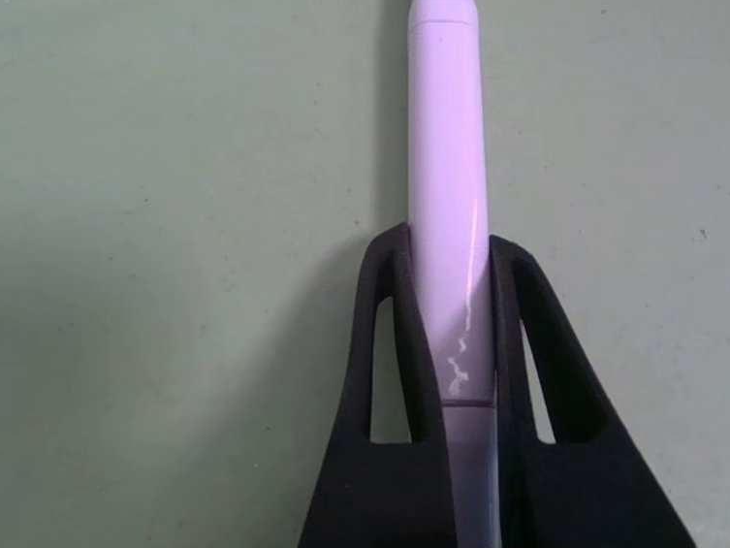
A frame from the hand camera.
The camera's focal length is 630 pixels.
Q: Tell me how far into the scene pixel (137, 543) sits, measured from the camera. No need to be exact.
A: ~4 in
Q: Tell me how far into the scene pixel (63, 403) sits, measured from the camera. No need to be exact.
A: ~4 in
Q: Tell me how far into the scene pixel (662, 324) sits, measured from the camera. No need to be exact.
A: ~5 in
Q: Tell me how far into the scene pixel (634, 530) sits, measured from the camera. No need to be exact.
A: ~3 in
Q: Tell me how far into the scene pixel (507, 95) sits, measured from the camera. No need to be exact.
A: ~6 in
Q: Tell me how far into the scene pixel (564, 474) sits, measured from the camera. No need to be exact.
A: ~3 in
